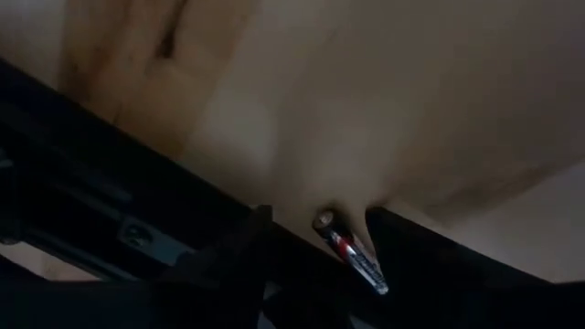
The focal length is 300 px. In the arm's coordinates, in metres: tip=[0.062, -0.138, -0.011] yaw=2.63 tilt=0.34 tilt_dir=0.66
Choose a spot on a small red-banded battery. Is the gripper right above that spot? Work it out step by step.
Small red-banded battery: at (352, 263)
Spot straight below the gripper: (321, 219)
Gap right in the picture ≈ 0.012 m
Gap up in the picture ≈ -0.014 m
Picture right, in the arm's axes = (cos(yaw), sin(yaw)) = (cos(2.63), sin(2.63)) = (-0.872, 0.490)
Picture up, in the arm's axes = (-sin(yaw), cos(yaw)) = (-0.490, -0.872)
Move = gap right × picture right + gap up × picture up = 0.012 × (-0.872, 0.490) + (-0.014) × (-0.490, -0.872) = (-0.004, 0.018) m
New position = tip + move = (0.062, -0.138) + (-0.004, 0.018) = (0.058, -0.120) m
Distance to move = √((-0.004)² + 0.018²) = 0.018 m
Lined up (within 0.02 m)? 0.018 < 0.02, so yes
